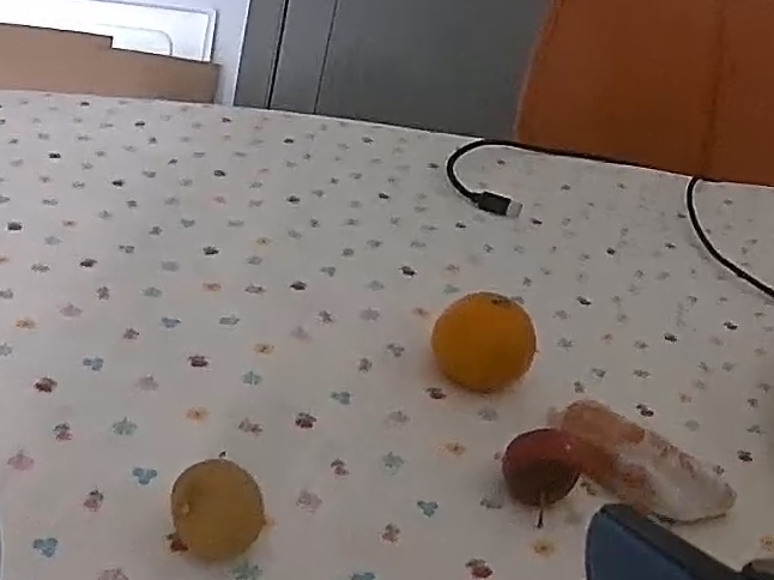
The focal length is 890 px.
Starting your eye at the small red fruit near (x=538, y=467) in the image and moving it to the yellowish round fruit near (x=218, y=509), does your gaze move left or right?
left
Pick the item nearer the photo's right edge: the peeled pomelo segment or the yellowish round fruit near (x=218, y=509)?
the peeled pomelo segment
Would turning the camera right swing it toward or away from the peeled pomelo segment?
toward
